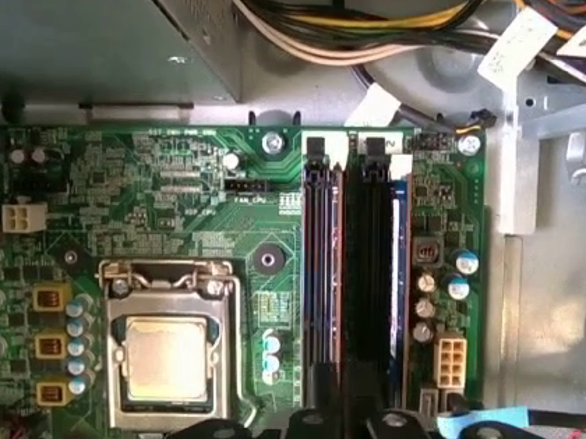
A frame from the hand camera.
Input: What's the camera's distance to the motherboard seen at (105, 213)?
[A] 14.8 cm
[B] 10.5 cm
[C] 20.9 cm
Output: [C] 20.9 cm
Input: Based on this photo, what's the distance between the point at (278, 179) and the processor socket seen at (169, 360)?
[A] 4.2 cm
[B] 7.9 cm
Output: [B] 7.9 cm
Input: Tell me the distance from the camera to the processor socket seen at (169, 360).
[A] 13.3 cm
[B] 5.5 cm
[C] 8.5 cm
[D] 20.7 cm
Output: [D] 20.7 cm
Input: Taking depth into account, what's the distance between the motherboard seen at (105, 213) and the point at (493, 134)?
[A] 8.8 cm
[B] 15.1 cm
Output: [B] 15.1 cm
Input: Estimate the distance from the camera to the point at (493, 134).
[A] 10.6 cm
[B] 21.1 cm
Output: [B] 21.1 cm
Input: Give me the depth of the point at (431, 183).
[A] 33.1 cm
[B] 12.7 cm
[C] 20.5 cm
[D] 53.4 cm
Output: [C] 20.5 cm
Input: If I'm looking through this camera, how far away is the point at (67, 432)?
[A] 12.8 cm
[B] 21.4 cm
[C] 59.8 cm
[D] 35.8 cm
Output: [B] 21.4 cm
Input: Work out how far the point at (28, 276) is from the camera's viewpoint.
[A] 11.3 cm
[B] 21.0 cm
[C] 6.1 cm
Output: [B] 21.0 cm
